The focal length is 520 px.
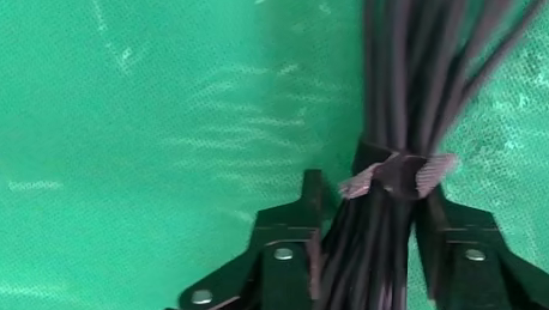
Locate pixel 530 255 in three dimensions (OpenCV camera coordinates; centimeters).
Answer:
(8.3, 3.3, 15.9)

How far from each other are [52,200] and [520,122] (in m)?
0.154

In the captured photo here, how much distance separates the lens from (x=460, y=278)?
10.5 cm

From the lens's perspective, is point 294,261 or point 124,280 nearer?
point 294,261

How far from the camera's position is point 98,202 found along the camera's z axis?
0.182 meters

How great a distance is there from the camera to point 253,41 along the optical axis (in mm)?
161

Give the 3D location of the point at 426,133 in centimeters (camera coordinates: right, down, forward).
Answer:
(4.2, -0.6, 14.1)

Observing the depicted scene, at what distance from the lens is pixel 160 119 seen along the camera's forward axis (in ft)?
0.563

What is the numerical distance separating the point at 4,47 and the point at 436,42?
5.22 inches

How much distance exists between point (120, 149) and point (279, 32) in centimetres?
6.4

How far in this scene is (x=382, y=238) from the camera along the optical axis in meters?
0.146

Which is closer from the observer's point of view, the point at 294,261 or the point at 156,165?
the point at 294,261

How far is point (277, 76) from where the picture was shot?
0.162 metres

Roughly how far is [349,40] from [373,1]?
0.013m

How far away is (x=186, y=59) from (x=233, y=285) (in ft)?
0.262

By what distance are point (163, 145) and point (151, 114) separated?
0.034 ft

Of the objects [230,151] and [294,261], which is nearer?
[294,261]

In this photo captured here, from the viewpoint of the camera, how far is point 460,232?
123mm

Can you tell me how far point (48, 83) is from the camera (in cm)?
17.5

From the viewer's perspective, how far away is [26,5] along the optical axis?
0.171m

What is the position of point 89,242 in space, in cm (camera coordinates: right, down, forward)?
(-6.3, 3.0, 18.6)
